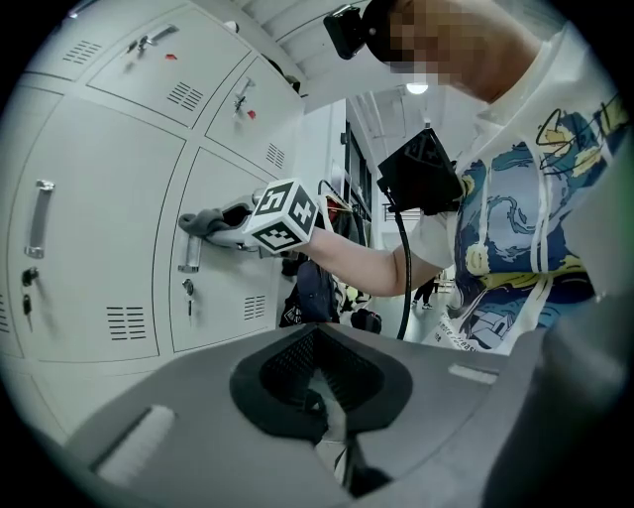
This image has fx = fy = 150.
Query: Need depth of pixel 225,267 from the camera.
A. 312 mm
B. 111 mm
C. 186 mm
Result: A. 312 mm
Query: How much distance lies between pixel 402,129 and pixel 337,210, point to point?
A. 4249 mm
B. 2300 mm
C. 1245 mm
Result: A. 4249 mm
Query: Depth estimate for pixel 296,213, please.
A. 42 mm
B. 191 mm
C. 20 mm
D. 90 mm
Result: B. 191 mm
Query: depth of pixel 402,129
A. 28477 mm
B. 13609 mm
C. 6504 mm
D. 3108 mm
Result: D. 3108 mm
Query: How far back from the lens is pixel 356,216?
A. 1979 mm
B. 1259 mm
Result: B. 1259 mm
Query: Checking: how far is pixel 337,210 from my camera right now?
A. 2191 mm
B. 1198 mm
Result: B. 1198 mm
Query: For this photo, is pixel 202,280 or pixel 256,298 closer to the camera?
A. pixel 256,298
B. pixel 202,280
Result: B. pixel 202,280
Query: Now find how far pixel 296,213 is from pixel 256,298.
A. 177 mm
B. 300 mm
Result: B. 300 mm
